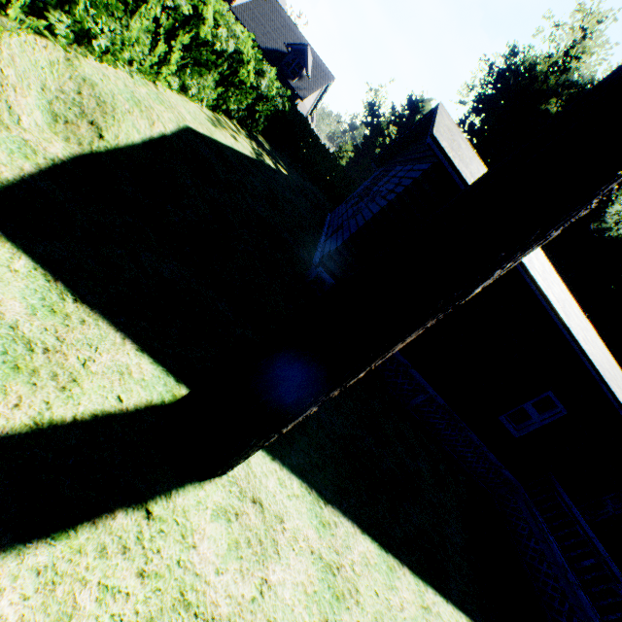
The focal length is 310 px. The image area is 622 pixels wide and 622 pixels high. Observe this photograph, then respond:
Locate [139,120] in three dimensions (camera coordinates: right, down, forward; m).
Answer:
(-3.23, -3.60, 5.86)

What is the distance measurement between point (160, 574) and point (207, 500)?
0.69 metres

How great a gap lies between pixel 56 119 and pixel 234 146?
583 centimetres

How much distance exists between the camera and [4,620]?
1757 mm

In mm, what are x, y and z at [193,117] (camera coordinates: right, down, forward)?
(-3145, -5207, 8352)

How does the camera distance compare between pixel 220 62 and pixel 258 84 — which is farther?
pixel 258 84

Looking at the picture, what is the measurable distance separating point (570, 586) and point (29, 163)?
46.6 ft

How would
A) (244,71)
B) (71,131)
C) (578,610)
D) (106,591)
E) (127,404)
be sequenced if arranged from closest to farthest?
(106,591), (127,404), (71,131), (578,610), (244,71)

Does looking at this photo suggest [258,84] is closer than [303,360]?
No

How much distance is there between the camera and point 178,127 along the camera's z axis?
22.9 ft

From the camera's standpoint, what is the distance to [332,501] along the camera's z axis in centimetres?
445

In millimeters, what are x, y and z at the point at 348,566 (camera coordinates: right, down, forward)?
(473, 3227, 3934)

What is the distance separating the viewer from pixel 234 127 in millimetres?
12164

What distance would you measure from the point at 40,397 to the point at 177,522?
5.15 feet

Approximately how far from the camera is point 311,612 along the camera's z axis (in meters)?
3.18

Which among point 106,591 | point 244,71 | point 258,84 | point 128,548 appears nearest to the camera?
point 106,591

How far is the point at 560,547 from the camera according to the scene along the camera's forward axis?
9.39 meters

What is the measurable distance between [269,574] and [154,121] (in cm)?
766

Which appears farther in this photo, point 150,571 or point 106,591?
point 150,571

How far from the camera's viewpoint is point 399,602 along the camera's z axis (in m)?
4.23

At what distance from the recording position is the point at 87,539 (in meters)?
2.23

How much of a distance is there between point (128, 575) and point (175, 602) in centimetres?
43

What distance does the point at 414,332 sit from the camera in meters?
2.48
